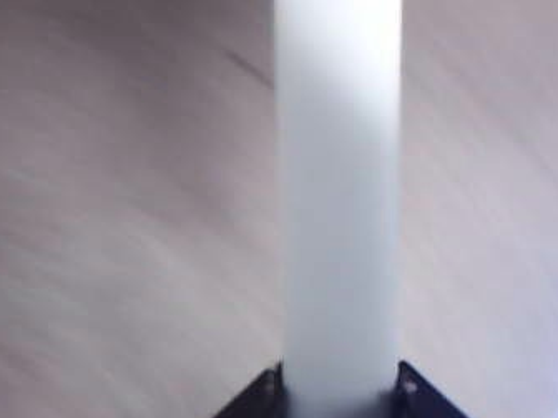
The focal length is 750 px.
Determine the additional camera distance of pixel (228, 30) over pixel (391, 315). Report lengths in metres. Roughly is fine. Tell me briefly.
The range offset of pixel (228, 30) beyond pixel (391, 315) is 0.12 m.
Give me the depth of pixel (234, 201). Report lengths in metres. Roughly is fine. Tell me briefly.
The camera is separated from pixel (234, 201) by 0.24 m.
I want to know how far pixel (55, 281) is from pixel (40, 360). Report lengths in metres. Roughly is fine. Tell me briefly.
Pixel (55, 281) and pixel (40, 360) sit about 0.03 m from each other.
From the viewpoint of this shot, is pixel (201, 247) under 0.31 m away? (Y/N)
Y
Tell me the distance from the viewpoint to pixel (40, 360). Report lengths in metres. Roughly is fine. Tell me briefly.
Pixel (40, 360) sits 0.25 m from the camera.
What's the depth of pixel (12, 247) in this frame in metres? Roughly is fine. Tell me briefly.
The depth of pixel (12, 247) is 0.25 m.
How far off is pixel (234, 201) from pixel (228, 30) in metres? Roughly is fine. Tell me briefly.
The 3D distance between pixel (228, 30) and pixel (234, 201) comes to 0.05 m.
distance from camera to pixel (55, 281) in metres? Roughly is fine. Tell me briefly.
The range from the camera to pixel (55, 281) is 0.25 m.
